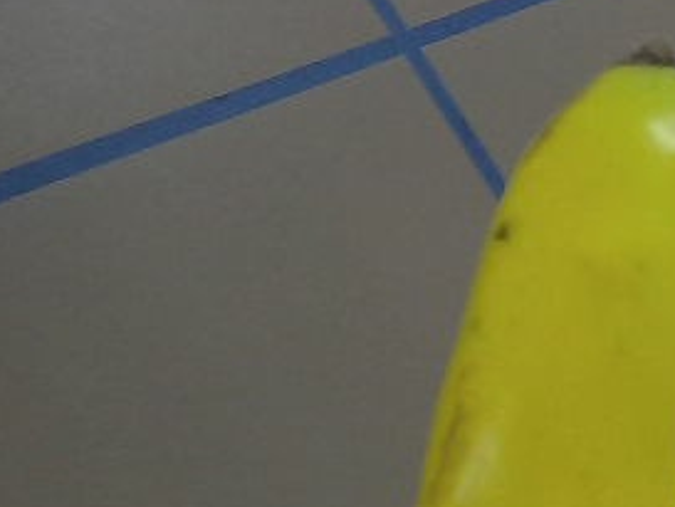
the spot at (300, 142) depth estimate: 45.2 cm.
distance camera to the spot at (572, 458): 12.8 cm.
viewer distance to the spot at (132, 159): 41.9 cm.
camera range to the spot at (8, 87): 41.0 cm.
